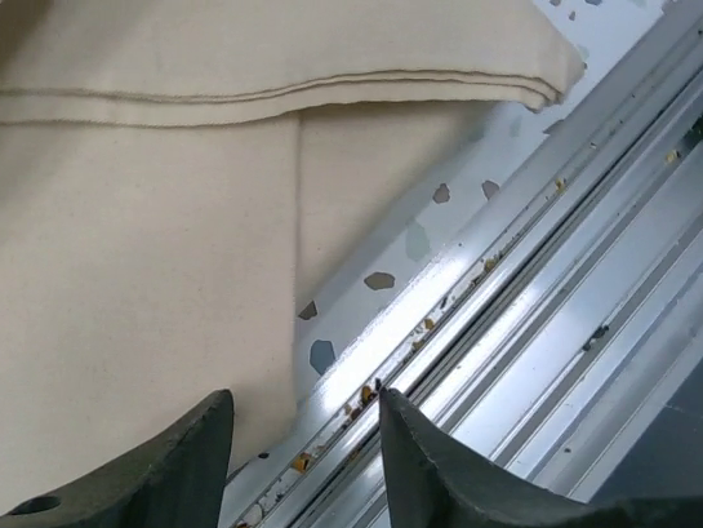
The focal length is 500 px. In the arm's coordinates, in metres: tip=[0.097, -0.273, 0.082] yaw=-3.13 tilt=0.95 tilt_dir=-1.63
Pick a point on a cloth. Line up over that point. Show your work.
Cloth: at (107, 252)
Going straight down, the gripper lands at: (296, 387)
Offset right in the picture ~ -0.066 m
Offset up in the picture ~ 0.047 m
Picture right, in the arm's axes = (cos(yaw), sin(yaw)) = (cos(-3.13), sin(-3.13)) = (-1.000, -0.012)
Picture up, in the arm's axes = (-sin(yaw), cos(yaw)) = (0.012, -1.000)
Move = offset right * picture right + offset up * picture up = -0.066 * (-1.000, -0.012) + 0.047 * (0.012, -1.000) = (0.067, -0.046) m
Goal = tip + move = (0.097, -0.273) + (0.067, -0.046) = (0.164, -0.319) m
Distance to move = sqrt(0.067**2 + (-0.046)**2) = 0.081 m
Lined up before moving (within 0.02 m)? 0.081 >= 0.02, so no
